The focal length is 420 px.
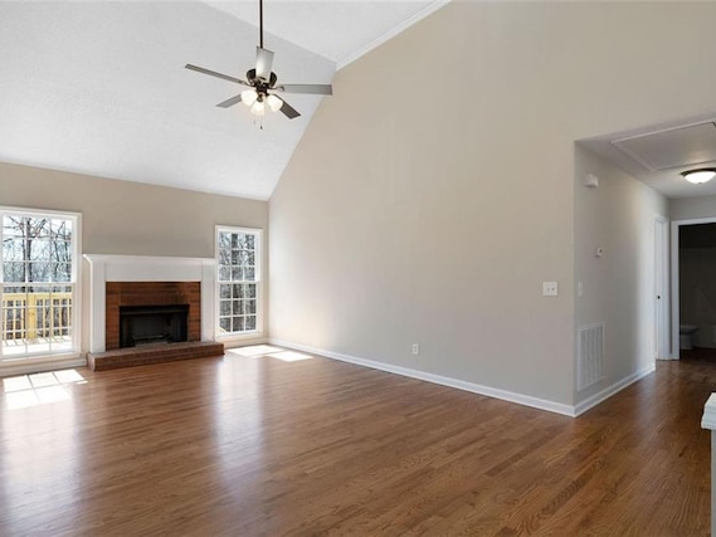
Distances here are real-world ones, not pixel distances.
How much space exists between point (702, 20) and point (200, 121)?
17.6ft

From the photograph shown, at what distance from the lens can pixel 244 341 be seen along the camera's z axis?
289 inches

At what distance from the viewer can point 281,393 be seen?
4.43m

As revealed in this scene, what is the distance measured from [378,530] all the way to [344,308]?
13.2 ft

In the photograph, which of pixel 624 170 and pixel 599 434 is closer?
pixel 599 434

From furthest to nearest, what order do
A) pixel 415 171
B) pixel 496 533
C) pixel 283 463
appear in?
pixel 415 171 → pixel 283 463 → pixel 496 533

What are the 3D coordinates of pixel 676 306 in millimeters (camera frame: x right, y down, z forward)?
(4577, 543, 6006)

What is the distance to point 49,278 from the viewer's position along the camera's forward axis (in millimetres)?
5578

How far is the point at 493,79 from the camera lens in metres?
4.20

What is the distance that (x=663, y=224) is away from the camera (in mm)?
6001

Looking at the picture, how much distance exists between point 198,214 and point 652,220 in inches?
261

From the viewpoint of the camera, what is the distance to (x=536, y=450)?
2992 millimetres

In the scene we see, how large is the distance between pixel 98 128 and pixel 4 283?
2262mm

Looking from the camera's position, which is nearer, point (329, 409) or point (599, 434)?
point (599, 434)

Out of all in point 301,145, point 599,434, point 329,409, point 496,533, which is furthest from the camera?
point 301,145

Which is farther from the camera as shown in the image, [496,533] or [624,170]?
[624,170]

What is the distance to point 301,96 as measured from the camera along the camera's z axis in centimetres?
613

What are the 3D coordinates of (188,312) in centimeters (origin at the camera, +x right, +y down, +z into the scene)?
(-275, 71, 671)

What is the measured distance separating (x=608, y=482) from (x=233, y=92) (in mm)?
5632

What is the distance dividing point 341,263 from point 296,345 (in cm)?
181

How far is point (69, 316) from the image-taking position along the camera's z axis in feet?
18.9

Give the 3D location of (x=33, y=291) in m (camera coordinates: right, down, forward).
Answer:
(-4.27, 0.30, 5.45)

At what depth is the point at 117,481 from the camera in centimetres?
254
